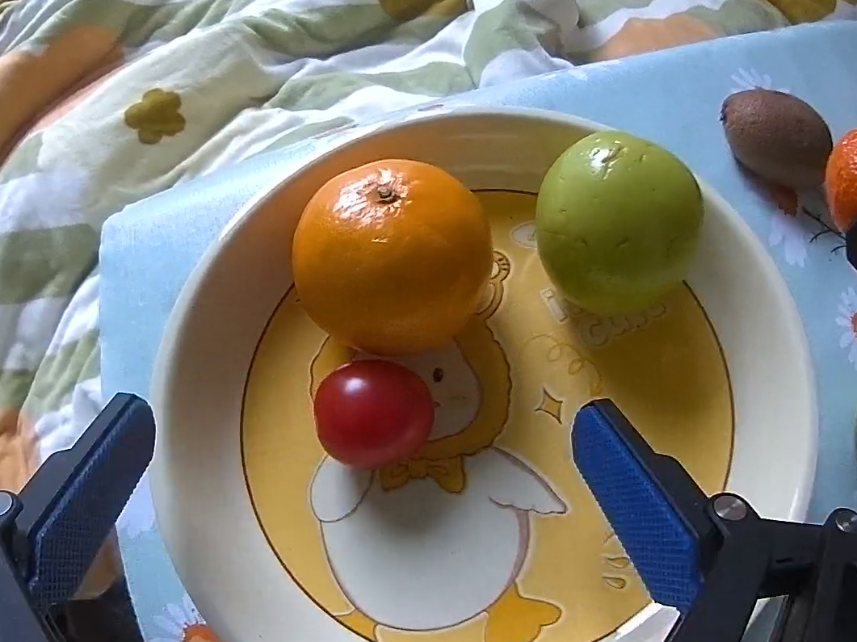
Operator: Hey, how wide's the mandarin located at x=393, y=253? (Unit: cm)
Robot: 6
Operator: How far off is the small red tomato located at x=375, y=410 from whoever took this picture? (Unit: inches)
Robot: 5
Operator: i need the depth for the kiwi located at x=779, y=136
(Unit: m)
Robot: 0.16
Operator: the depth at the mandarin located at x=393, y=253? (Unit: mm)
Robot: 123
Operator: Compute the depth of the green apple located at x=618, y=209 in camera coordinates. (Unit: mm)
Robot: 120
